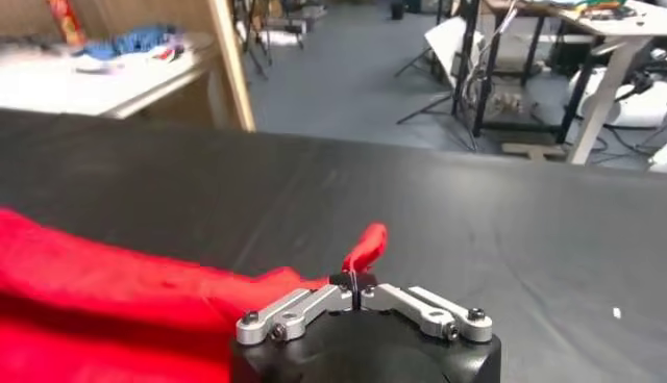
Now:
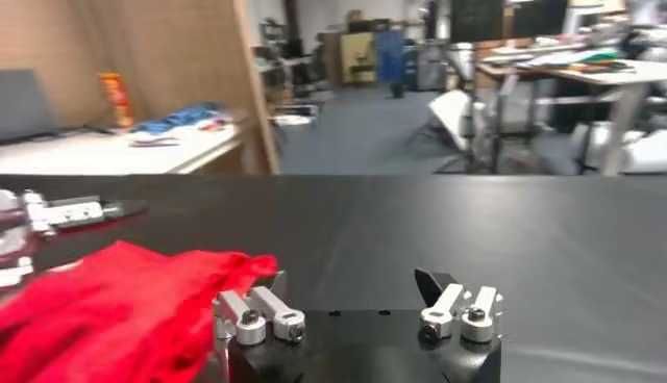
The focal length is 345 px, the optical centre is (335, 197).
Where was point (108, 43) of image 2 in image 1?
out of view
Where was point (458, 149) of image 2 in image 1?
[449, 86]
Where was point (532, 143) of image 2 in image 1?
[527, 84]
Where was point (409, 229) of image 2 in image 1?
[335, 214]
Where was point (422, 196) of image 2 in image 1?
[362, 171]
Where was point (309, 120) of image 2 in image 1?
[297, 39]
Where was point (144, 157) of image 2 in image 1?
[85, 89]
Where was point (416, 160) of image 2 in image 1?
[404, 95]
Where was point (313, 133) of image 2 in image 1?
[300, 55]
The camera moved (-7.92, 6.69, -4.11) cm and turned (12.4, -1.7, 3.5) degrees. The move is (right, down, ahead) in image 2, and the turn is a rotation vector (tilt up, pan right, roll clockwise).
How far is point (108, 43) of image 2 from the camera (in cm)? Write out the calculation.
In image 1: out of view, so can't triangulate
Depth ≈ 144.8 cm
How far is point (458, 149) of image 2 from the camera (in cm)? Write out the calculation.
In image 1: (449, 86)
Lens distortion: small
Corrected for the turn = (449, 86) rotated by (-12.4, 1.7, -3.5) degrees = (450, 157)
Disparity in x = 450 - 458 = -8 px, too small to triangulate
Depth ≈ 305.9 cm
